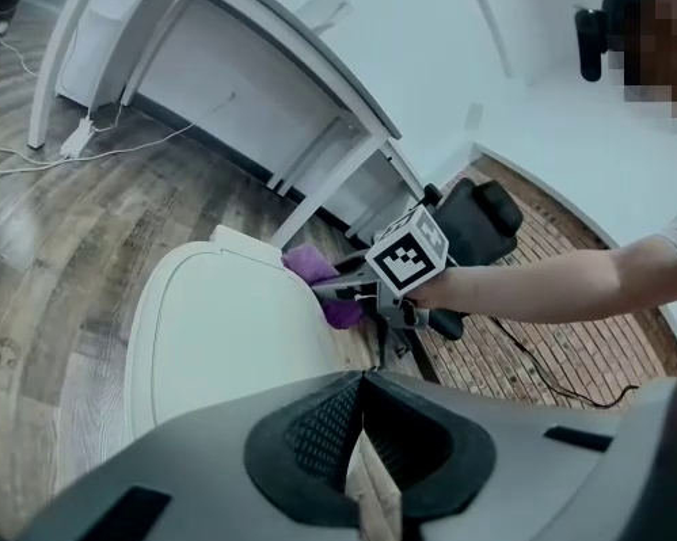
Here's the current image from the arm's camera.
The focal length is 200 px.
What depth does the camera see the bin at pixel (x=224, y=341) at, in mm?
Somewhere near 160 millimetres.
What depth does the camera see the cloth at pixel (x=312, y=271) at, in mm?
Somewhere near 312 millimetres.
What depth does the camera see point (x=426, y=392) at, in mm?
Somewhere near 75 millimetres.
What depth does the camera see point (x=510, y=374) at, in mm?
Somewhere near 841 millimetres.
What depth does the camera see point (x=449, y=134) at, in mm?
Somewhere near 1301 millimetres.
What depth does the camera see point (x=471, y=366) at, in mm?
Somewhere near 1015 millimetres.
